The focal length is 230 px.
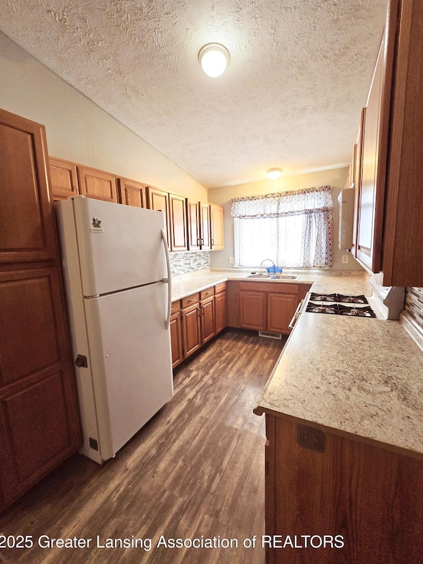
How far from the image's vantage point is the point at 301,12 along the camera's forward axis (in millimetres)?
1213

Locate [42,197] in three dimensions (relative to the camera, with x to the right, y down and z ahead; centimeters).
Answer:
(-91, -46, 123)

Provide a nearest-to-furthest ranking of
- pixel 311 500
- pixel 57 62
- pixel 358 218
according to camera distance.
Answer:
pixel 311 500
pixel 358 218
pixel 57 62

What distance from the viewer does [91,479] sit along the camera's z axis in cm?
137

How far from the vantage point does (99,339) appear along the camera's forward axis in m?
1.33

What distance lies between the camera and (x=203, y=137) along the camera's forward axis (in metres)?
2.48

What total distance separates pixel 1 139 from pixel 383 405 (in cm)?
187

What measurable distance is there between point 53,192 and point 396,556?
2245 mm

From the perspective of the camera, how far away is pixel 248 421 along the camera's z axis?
1.78m

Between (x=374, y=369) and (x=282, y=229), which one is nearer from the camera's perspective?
(x=374, y=369)

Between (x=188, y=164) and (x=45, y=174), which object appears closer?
(x=45, y=174)

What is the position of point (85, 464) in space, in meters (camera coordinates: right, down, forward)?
(-0.81, 1.17, 1.46)

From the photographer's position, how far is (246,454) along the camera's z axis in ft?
4.95

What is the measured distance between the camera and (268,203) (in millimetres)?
3624

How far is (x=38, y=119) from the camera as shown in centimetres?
158

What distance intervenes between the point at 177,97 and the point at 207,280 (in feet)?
6.87

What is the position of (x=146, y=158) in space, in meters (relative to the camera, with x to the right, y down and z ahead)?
(-0.74, -1.40, 2.59)

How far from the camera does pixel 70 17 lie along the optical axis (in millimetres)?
1227

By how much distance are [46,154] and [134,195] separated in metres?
0.91

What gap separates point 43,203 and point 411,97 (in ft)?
5.15

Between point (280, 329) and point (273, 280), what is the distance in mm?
692

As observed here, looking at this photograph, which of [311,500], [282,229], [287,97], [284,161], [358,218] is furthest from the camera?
[282,229]

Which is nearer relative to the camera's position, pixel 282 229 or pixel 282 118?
pixel 282 118
